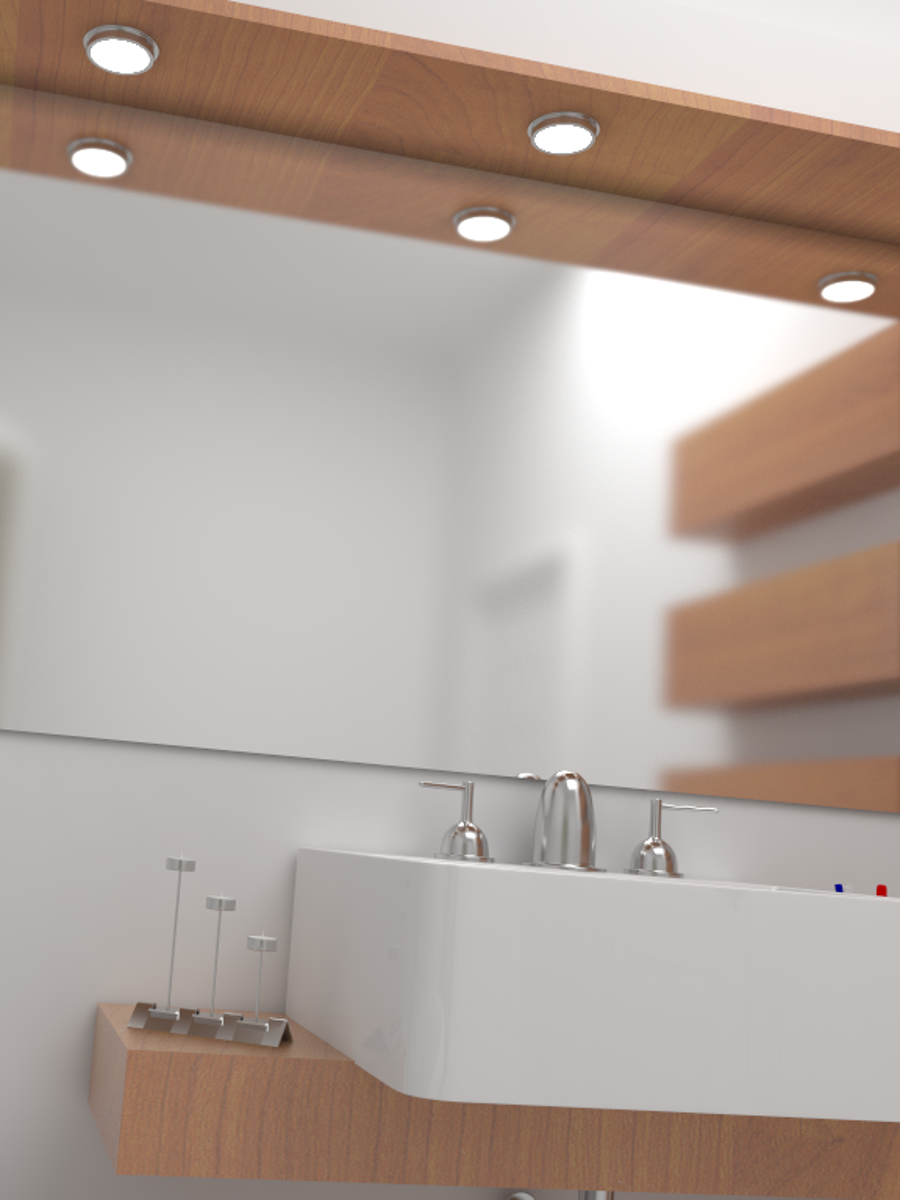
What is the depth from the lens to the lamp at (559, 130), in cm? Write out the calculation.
Opposite edges: (527, 131), (599, 131)
Physical size across the view ≈ 9.8 cm
Size in pixels = 599 - 527 = 72 px
Focal length ≈ 1390 px
Depth = focal length * physical size / size in pixels = 1390 * 9.8 / 72 = 189.2 cm
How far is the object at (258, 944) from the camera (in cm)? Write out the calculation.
Opposite edges: (190, 859), (190, 1035)
Physical size across the view ≈ 20.2 cm
Size in pixels = 1035 - 859 = 176 px
Depth = focal length * physical size / size in pixels = 1390 * 20.2 / 176 = 159.5 cm
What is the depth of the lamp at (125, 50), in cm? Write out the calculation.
Opposite edges: (83, 42), (158, 53)
Physical size across the view ≈ 9.9 cm
Size in pixels = sqrt((158 - 83)^2 + (53 - 42)^2) = 76 px
Depth = focal length * physical size / size in pixels = 1390 * 9.9 / 76 = 181.1 cm
